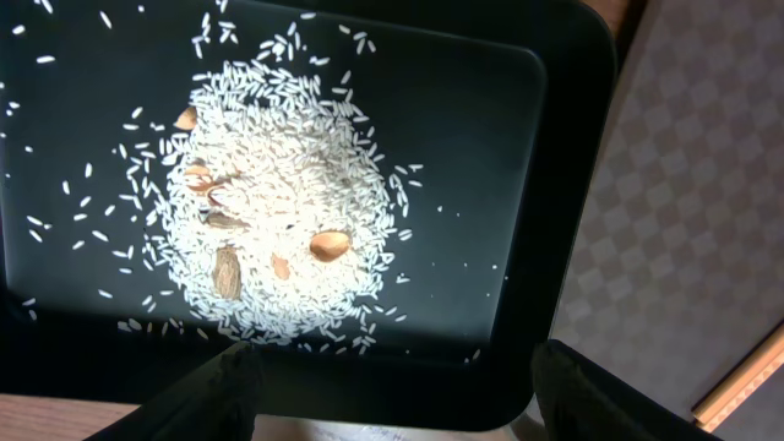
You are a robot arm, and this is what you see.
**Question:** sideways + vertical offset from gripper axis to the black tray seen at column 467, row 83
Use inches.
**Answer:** 1.3 to the right, 1.9 up

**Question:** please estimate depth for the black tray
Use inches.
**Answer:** 7.3

